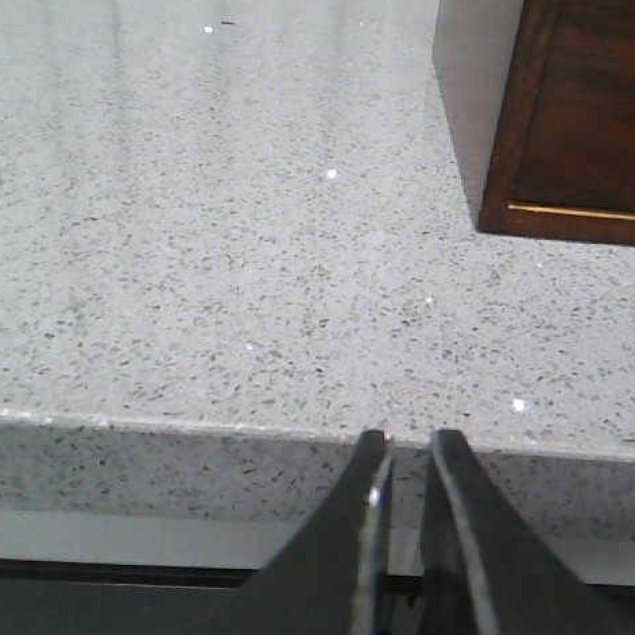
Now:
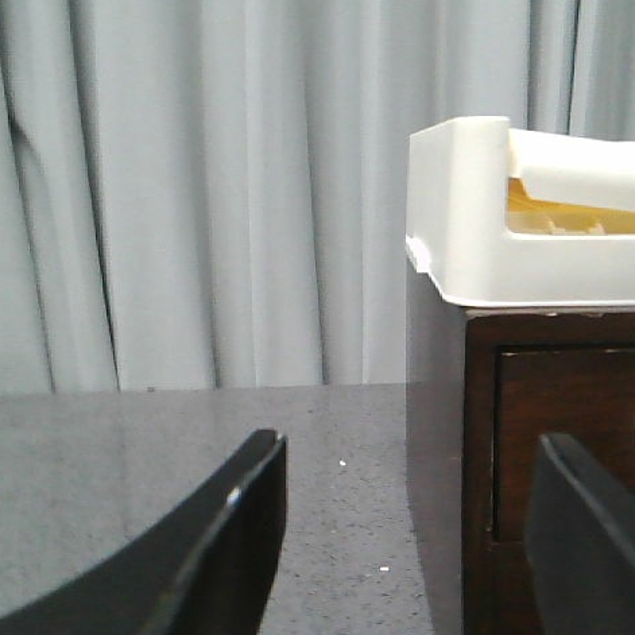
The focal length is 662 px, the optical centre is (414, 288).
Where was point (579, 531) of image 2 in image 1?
on the gripper
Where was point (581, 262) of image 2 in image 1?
out of view
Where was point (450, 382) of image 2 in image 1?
out of view
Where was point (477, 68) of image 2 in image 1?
out of view
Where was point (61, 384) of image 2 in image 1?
out of view
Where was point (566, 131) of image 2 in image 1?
out of view
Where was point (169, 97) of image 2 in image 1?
out of view
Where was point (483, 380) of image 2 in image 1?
out of view
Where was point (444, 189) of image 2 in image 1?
out of view
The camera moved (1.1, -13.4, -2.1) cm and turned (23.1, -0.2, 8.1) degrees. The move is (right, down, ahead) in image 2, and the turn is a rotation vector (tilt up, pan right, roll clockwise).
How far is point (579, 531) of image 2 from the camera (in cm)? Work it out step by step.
In image 1: it moves with the camera, so can't triangulate
Estimated depth: about 9.2 cm
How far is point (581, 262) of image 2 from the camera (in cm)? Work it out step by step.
In image 1: out of view, so can't triangulate
Estimated depth: about 25.3 cm
